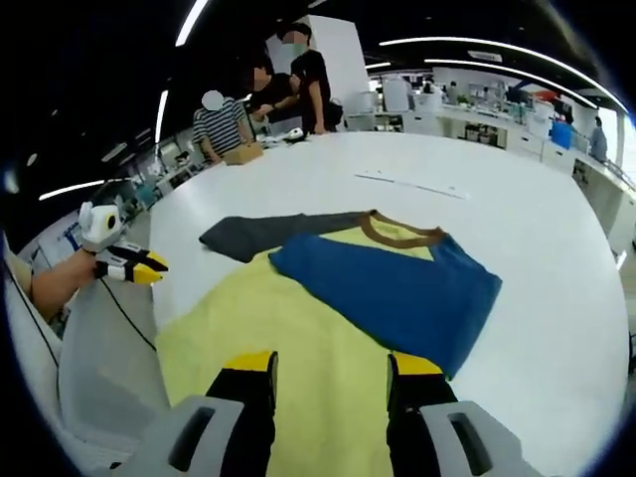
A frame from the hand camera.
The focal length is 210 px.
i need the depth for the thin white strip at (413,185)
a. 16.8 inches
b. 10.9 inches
a
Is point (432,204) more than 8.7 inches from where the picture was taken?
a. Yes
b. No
a
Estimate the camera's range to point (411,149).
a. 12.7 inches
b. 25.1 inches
b
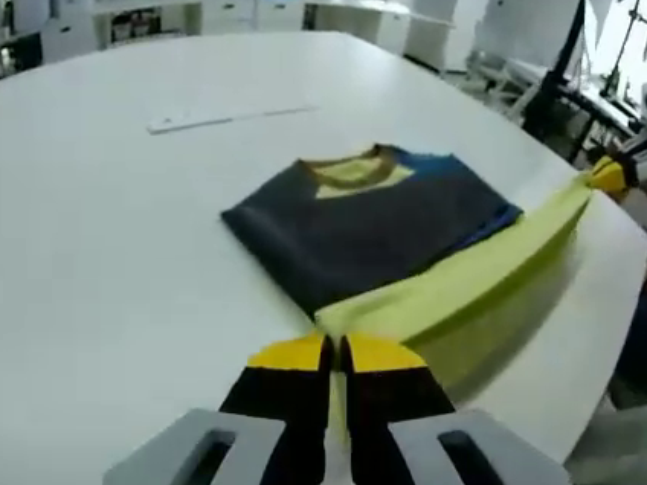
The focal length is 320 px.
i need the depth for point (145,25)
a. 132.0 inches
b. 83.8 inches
a
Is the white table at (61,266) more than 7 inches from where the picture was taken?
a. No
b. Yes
b
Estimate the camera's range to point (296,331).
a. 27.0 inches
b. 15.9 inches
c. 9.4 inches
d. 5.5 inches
c
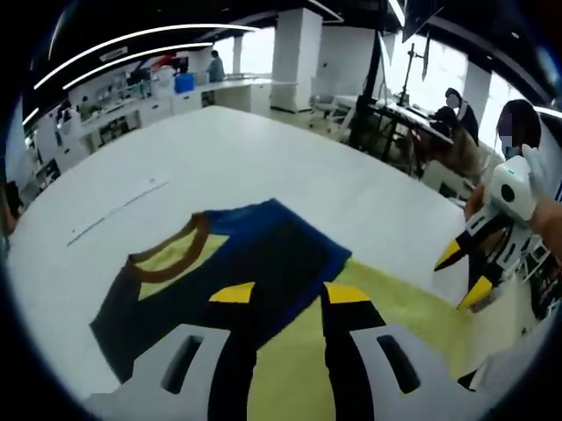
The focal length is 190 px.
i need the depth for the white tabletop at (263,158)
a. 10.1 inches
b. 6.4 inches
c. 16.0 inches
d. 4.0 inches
c
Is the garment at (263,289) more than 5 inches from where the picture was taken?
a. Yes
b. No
a
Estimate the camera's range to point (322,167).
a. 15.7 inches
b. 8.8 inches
a
